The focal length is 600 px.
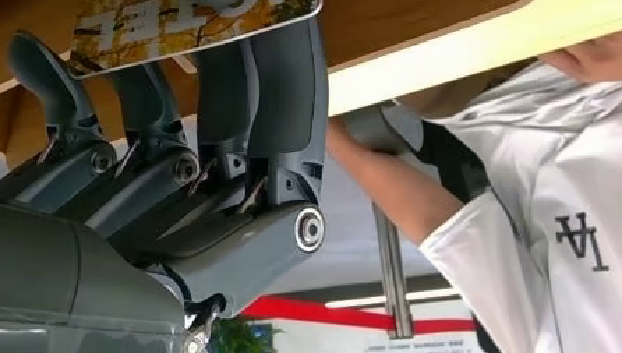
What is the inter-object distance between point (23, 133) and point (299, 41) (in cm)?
11.4

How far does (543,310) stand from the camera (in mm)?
755

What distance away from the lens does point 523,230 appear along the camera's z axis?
0.823 meters

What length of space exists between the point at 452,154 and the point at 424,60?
1.856 ft

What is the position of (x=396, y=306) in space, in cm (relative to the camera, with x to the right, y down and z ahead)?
(24.0, 36.6, 178.7)

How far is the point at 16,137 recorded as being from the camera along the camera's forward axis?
19.5 centimetres

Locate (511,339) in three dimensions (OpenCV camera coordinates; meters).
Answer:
(0.234, 0.190, 0.751)

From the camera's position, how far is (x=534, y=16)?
0.384 meters

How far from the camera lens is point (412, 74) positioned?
1.454 ft

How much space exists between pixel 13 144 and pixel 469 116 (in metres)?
0.664

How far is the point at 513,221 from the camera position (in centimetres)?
84.4

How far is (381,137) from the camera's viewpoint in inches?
31.39

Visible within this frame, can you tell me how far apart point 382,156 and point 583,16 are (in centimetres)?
46.4

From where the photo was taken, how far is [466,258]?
788 mm

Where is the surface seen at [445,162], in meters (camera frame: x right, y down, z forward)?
(0.208, -0.024, 0.962)

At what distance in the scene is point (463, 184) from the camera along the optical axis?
0.977 m
